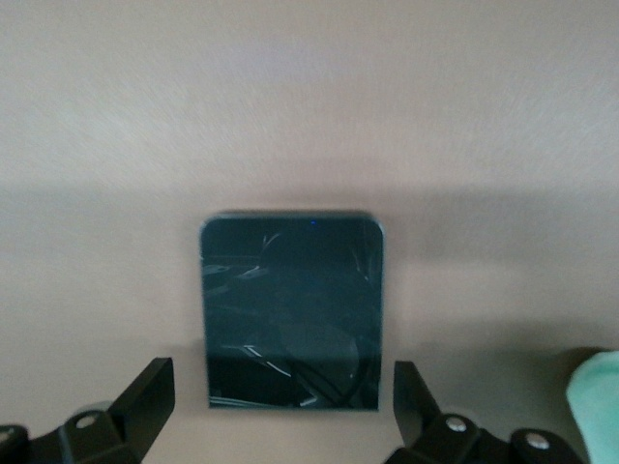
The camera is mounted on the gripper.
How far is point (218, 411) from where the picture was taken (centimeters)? It's 17 centimeters away.
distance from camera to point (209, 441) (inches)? 7 inches or so.
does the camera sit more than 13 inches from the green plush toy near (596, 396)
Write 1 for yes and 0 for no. 0
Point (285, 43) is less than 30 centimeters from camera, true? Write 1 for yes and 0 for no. 1
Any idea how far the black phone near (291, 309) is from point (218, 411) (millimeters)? Straight line: 61 millimeters.
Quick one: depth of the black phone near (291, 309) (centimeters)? Its depth is about 16 centimeters.
